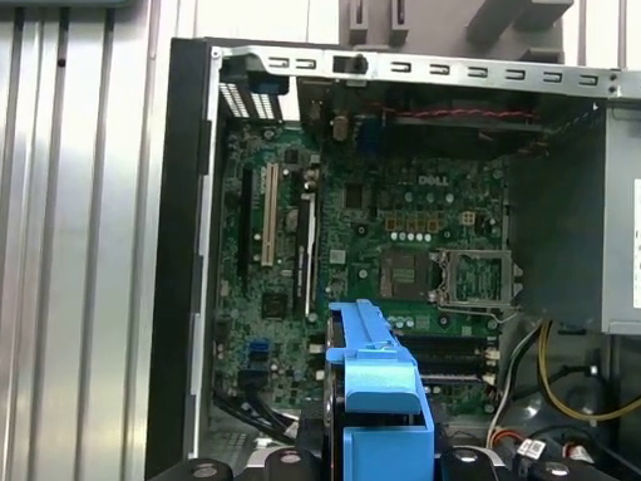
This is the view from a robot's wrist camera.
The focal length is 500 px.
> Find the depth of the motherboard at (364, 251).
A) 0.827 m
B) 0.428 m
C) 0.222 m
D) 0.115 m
B)
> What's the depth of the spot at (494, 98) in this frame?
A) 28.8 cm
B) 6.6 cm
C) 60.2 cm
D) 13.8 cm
A)
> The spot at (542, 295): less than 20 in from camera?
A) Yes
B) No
A)
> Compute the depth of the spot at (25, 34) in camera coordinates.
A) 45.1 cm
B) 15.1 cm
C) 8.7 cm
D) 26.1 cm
A)
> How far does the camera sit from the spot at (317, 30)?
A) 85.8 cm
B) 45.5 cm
B)
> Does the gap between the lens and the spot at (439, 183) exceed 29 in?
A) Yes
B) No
B)
